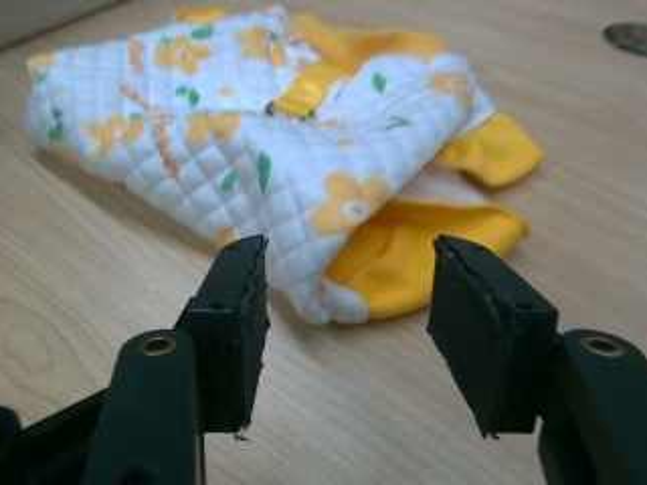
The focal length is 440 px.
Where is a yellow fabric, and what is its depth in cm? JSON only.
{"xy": [496, 152], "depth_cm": 20.6}
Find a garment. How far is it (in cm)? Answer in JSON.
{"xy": [318, 195], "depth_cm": 14.7}
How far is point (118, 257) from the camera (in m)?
0.186
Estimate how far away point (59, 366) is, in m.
0.156
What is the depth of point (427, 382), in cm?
15.1
